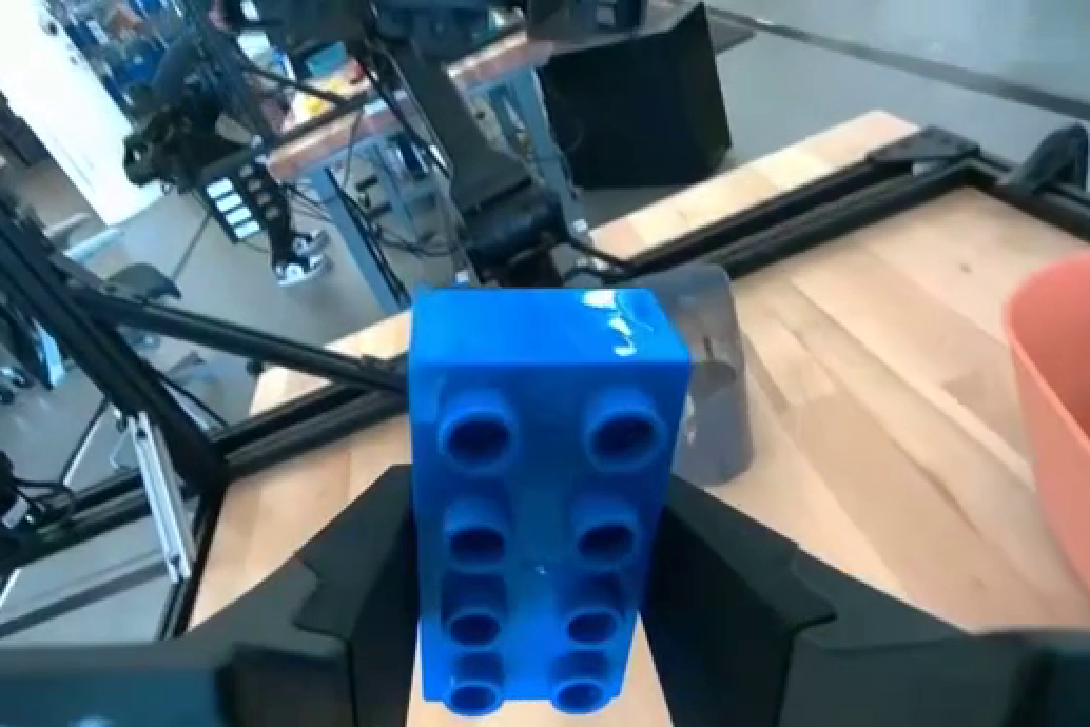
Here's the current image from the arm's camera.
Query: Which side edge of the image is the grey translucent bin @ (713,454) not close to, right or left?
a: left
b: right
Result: a
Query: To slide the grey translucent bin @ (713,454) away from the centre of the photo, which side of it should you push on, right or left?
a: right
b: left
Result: b
